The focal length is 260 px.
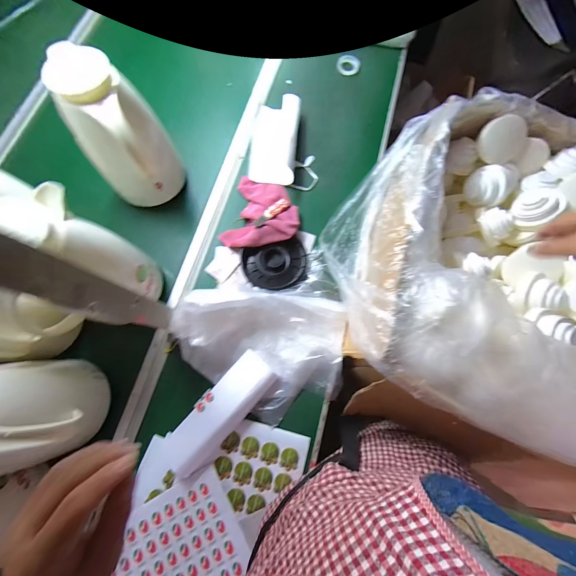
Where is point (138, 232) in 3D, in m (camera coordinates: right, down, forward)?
(-0.354, -0.131, 0.628)

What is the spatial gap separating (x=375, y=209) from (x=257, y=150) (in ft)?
1.06

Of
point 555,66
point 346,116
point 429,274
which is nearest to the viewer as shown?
point 429,274

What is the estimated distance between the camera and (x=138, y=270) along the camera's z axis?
477 millimetres

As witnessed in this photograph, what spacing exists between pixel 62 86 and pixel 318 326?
0.56 meters

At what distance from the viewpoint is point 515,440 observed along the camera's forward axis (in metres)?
0.34

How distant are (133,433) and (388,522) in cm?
47.1

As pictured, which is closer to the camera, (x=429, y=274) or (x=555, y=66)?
(x=429, y=274)

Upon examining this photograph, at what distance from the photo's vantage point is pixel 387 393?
1.784 ft

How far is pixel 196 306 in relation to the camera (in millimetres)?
464

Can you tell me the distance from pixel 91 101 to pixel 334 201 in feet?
1.56

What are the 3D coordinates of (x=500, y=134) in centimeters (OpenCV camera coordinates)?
(44.6, -32.3, 55.5)

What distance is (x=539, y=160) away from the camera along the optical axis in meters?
0.58

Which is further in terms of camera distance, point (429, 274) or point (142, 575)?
point (142, 575)

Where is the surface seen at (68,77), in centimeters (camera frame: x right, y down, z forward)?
(-32.6, -31.2, 39.3)

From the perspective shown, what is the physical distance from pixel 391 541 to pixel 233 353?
1.289 feet

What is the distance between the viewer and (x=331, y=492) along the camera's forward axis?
0.33 metres

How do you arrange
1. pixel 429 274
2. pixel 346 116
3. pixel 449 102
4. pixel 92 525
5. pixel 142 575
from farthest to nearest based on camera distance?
pixel 346 116, pixel 449 102, pixel 142 575, pixel 429 274, pixel 92 525

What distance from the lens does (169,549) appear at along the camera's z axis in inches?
17.47

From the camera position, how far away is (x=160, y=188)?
0.57 metres

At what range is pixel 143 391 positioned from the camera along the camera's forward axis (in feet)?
1.69

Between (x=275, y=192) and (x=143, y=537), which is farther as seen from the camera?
(x=275, y=192)

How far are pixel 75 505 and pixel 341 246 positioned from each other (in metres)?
0.54
